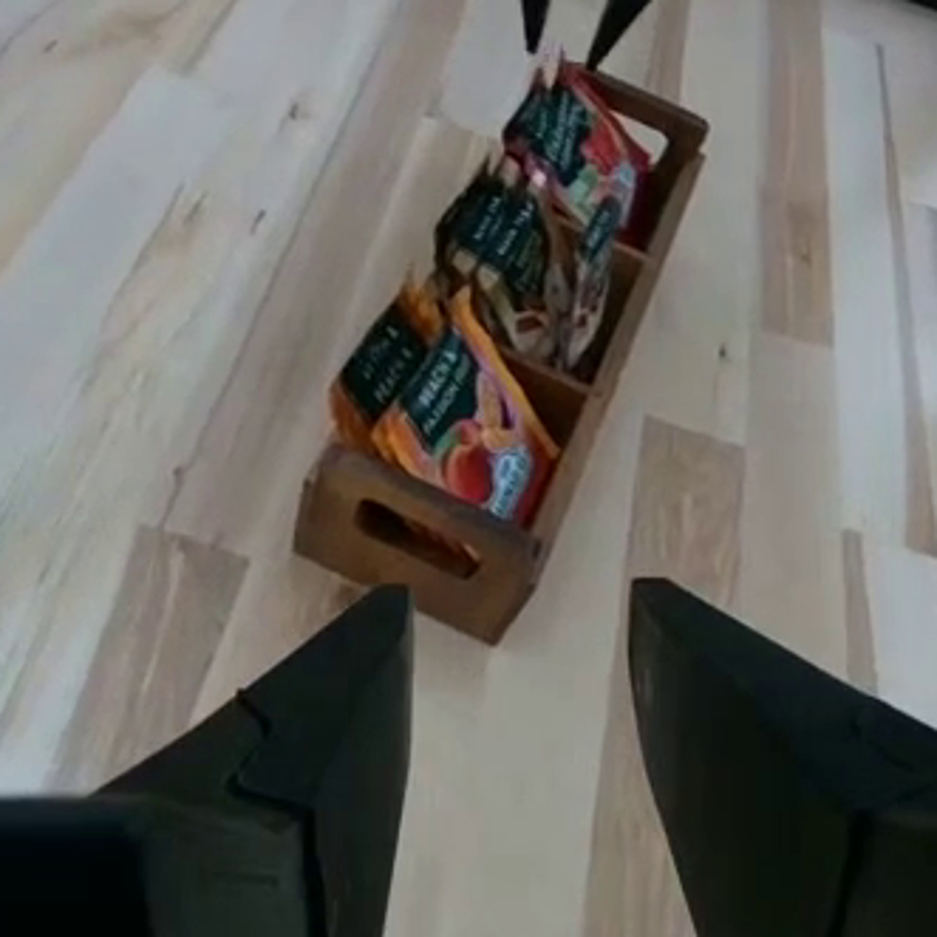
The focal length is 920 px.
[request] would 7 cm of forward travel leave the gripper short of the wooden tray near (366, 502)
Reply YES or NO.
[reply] YES
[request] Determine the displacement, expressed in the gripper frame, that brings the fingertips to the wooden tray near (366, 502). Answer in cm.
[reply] Left by 3.5 cm, then down by 5.4 cm, then forward by 17.1 cm
